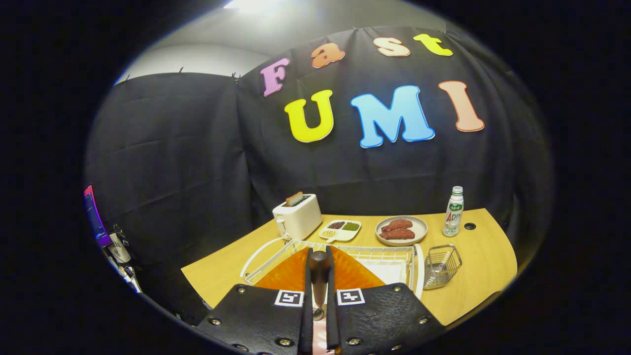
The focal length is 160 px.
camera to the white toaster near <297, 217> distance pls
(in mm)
The depth of the white toaster near <297, 217> is 595 millimetres.

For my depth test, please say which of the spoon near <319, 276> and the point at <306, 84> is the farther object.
Of the spoon near <319, 276> and the point at <306, 84>, the more remote from the camera is the point at <306, 84>.

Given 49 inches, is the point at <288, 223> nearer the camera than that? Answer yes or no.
Yes

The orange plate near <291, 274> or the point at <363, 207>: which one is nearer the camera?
Between the orange plate near <291, 274> and the point at <363, 207>, the one closer to the camera is the orange plate near <291, 274>.

